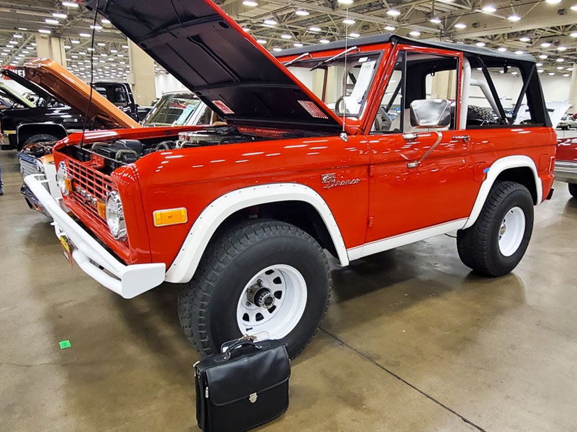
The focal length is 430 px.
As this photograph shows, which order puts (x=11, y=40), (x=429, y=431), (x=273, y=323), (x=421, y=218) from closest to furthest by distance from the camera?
(x=429, y=431)
(x=273, y=323)
(x=421, y=218)
(x=11, y=40)

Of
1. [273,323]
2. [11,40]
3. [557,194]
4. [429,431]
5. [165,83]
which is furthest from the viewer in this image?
[165,83]

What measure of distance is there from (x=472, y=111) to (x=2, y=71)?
24.4 feet

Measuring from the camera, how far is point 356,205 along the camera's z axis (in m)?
2.51

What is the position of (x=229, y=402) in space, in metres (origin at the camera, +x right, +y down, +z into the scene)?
(-0.26, 0.81, 1.85)

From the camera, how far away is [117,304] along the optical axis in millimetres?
3217

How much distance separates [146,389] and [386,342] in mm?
1456

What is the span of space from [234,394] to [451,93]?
2.66 meters

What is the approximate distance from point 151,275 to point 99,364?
95 centimetres

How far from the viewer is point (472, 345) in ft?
8.82

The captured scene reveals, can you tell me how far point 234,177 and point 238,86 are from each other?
1.18 metres

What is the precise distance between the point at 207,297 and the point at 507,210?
2.64 m

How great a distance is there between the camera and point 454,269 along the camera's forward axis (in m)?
3.98

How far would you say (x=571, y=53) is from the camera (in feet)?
90.3

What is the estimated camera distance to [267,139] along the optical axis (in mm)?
2872

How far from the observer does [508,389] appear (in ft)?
7.45

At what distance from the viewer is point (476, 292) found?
3464 mm

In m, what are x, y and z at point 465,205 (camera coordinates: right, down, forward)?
(1.31, -0.08, 3.18)

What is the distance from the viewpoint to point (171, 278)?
201 centimetres

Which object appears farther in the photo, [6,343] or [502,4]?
[502,4]

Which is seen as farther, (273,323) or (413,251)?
(413,251)

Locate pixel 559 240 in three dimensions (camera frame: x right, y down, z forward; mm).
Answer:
(3096, 275, 4929)

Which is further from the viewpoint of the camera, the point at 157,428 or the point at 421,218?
the point at 421,218
